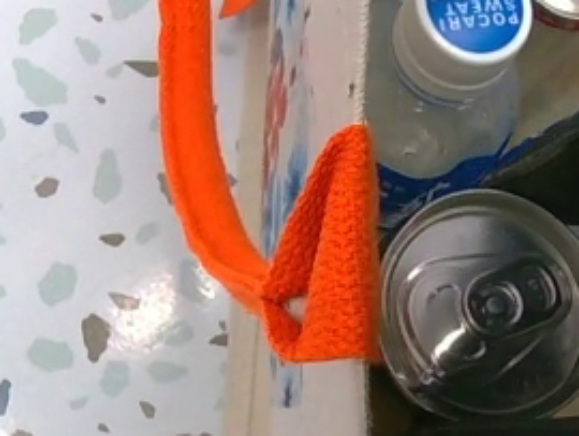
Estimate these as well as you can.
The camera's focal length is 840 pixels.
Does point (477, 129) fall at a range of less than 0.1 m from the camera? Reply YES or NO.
NO
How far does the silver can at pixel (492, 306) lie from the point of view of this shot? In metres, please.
around 0.183 m
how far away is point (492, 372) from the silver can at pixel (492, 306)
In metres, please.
around 0.015 m
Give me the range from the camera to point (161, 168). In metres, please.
around 0.399 m
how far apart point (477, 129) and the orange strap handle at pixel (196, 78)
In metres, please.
around 0.085 m
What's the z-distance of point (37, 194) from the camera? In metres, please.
around 0.389 m
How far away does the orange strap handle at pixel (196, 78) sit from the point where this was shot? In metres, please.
around 0.262 m
